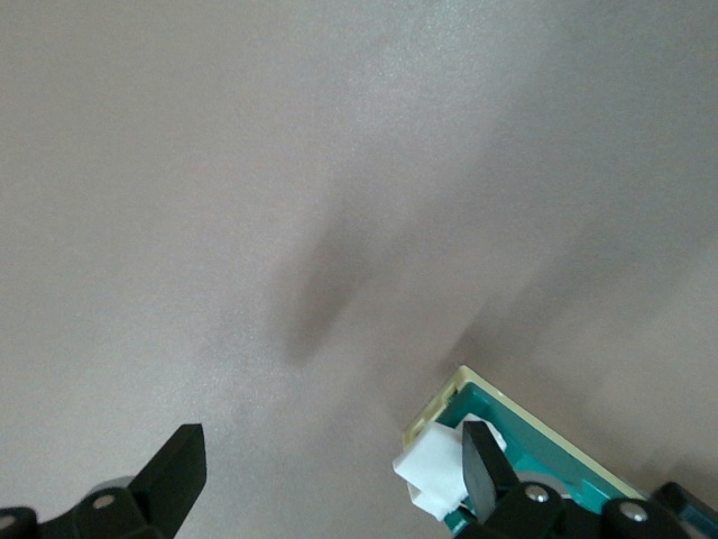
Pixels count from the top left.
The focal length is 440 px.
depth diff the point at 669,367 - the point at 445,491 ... 1.2in
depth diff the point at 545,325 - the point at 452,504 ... 1.2in
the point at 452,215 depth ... 7.1in
